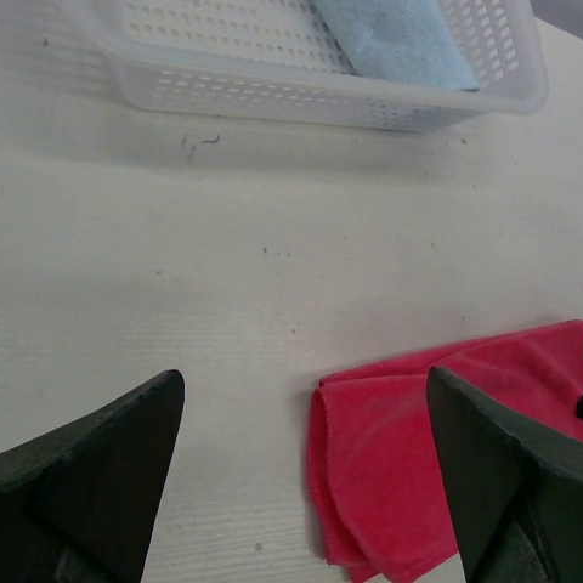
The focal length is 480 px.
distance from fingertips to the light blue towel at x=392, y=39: 12.7 in.
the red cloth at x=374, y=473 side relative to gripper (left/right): Right.
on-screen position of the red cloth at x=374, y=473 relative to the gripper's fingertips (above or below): Below.
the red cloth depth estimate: 13.3 in.
